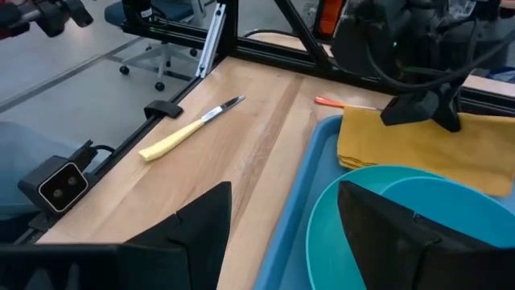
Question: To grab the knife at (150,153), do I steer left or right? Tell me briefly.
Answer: The knife at (150,153)? left.

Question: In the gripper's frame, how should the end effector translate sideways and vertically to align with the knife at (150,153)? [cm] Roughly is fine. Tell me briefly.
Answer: The gripper should go 15 centimeters left and 7 centimeters down.

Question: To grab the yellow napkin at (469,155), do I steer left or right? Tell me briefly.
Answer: The yellow napkin at (469,155)? right.

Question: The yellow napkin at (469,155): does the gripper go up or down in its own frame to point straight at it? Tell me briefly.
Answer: Go down.

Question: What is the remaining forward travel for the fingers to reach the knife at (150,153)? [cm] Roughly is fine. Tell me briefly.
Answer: About 22 centimeters along the axis.

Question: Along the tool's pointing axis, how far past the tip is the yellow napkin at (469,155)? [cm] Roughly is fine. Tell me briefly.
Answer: 24 centimeters ahead.

